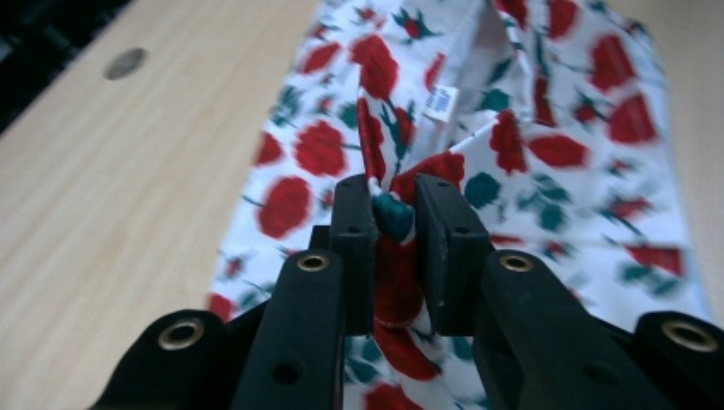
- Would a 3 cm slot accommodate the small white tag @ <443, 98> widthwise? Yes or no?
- yes
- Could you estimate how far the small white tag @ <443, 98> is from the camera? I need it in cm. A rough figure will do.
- roughly 18 cm
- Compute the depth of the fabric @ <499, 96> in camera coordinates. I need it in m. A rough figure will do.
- roughly 0.20 m
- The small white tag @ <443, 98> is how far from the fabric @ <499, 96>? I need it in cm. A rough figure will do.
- roughly 4 cm
